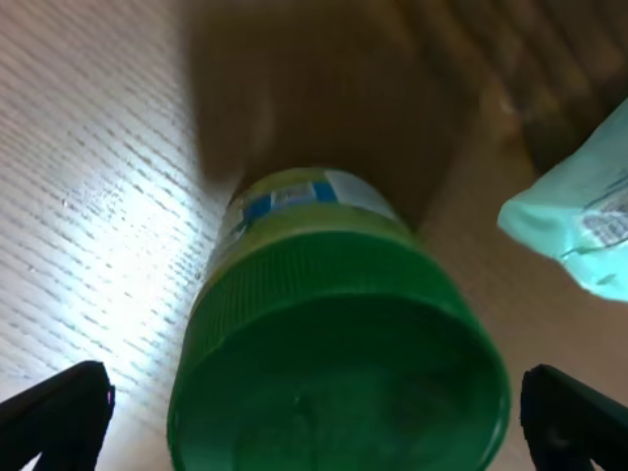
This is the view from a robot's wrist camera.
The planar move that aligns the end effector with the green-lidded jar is 0.006 meters right and 0.015 meters up.
